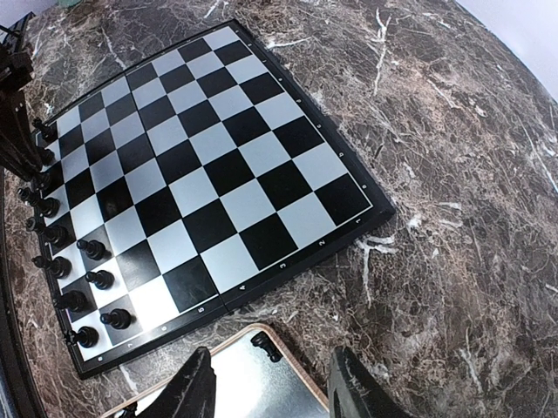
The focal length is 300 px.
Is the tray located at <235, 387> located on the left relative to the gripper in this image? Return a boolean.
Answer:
true
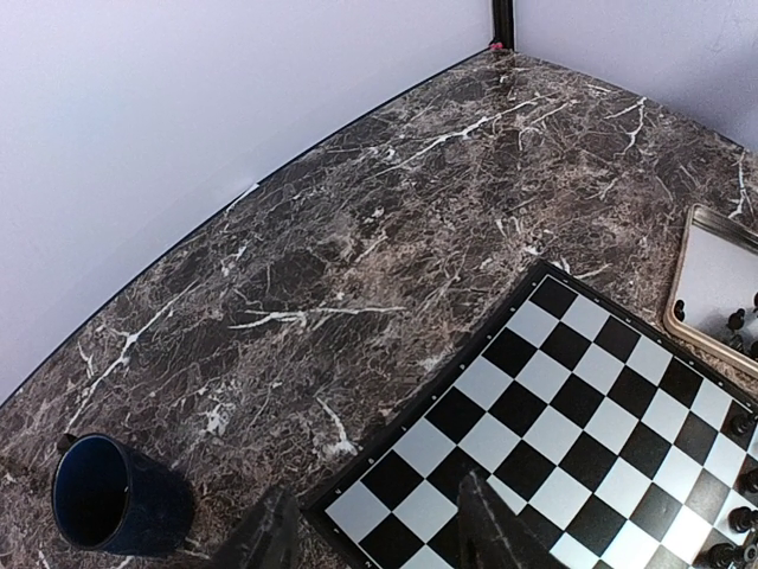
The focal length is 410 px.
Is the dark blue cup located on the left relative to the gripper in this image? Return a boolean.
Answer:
true
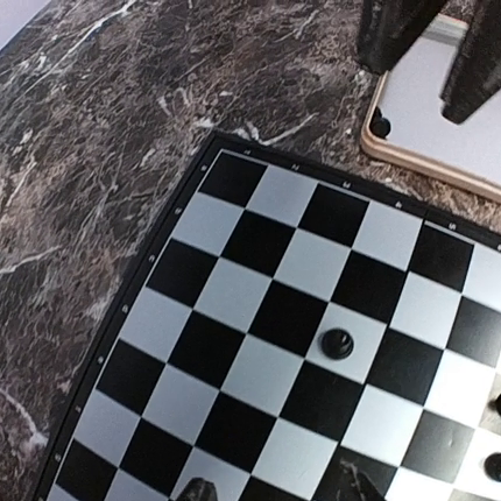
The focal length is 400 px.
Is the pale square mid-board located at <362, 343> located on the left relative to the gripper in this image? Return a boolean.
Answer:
false
